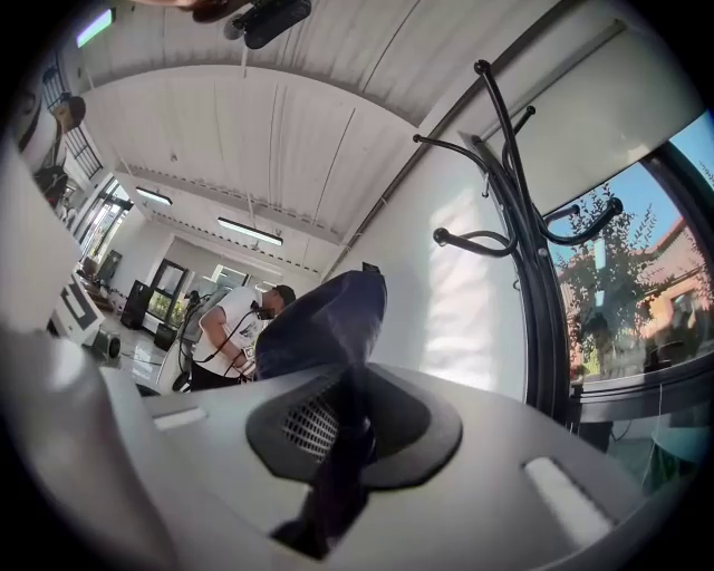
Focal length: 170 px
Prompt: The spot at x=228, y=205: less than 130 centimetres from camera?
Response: no

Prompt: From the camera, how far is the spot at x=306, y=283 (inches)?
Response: ~155.5 inches

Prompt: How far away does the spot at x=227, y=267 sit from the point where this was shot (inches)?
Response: ~138.8 inches

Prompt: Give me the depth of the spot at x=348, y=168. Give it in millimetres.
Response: ~1542 millimetres

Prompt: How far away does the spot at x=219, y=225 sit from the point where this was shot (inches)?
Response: ~114.1 inches

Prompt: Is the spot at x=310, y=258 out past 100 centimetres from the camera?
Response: yes

